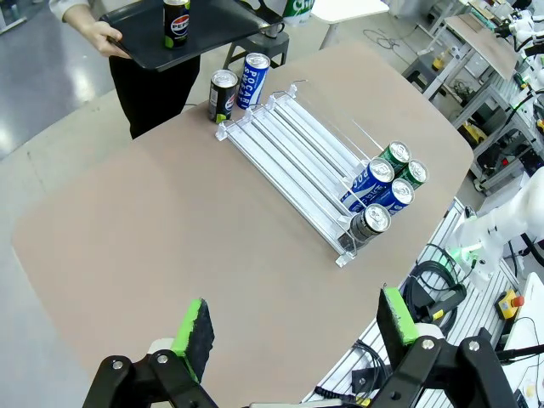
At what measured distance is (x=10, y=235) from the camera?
1148 mm

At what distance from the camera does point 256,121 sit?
2.220 feet

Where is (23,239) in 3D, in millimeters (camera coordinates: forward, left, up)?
(450, 473, -59)

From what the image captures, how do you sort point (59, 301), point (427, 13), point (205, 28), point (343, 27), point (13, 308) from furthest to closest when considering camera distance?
1. point (427, 13)
2. point (343, 27)
3. point (13, 308)
4. point (205, 28)
5. point (59, 301)

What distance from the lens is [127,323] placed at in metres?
0.46

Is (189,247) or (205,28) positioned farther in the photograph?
(205,28)

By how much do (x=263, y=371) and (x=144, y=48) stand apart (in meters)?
0.66

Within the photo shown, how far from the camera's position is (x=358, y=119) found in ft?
2.55

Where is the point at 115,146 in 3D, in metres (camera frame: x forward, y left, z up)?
(1.505, 0.847, 0.334)

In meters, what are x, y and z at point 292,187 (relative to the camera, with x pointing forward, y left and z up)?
(0.628, -0.044, 0.042)

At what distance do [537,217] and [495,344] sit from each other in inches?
19.27

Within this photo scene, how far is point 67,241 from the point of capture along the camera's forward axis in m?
0.48

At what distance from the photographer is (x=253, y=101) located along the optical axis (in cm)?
67.9

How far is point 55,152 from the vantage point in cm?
139.2

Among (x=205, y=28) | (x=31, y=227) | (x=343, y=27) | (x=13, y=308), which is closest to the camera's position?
(x=31, y=227)

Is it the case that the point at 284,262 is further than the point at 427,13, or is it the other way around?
the point at 427,13

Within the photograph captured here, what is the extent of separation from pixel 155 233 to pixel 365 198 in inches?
15.71

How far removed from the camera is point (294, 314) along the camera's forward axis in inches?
20.99

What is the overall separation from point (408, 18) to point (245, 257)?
404.1cm

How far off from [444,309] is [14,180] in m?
2.00

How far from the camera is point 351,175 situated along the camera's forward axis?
2.232 feet

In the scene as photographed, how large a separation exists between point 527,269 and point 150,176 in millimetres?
2819

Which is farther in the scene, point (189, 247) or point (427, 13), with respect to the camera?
point (427, 13)
